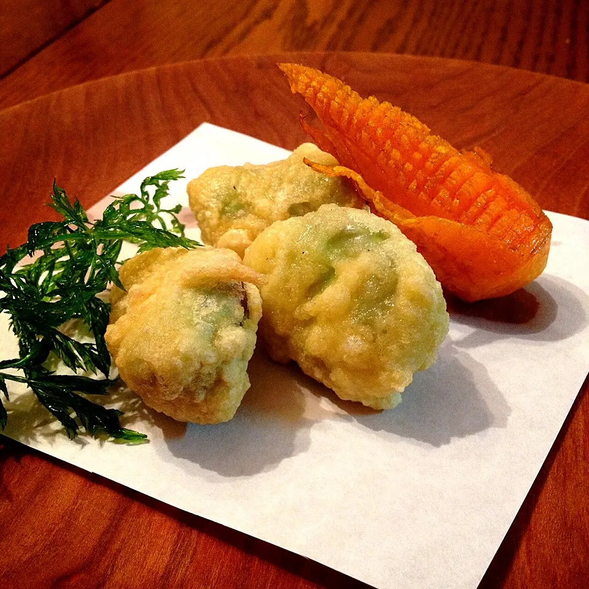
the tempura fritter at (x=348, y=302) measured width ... 0.042 m.
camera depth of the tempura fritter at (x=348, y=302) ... 0.185 m.
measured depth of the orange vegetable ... 0.208 m.
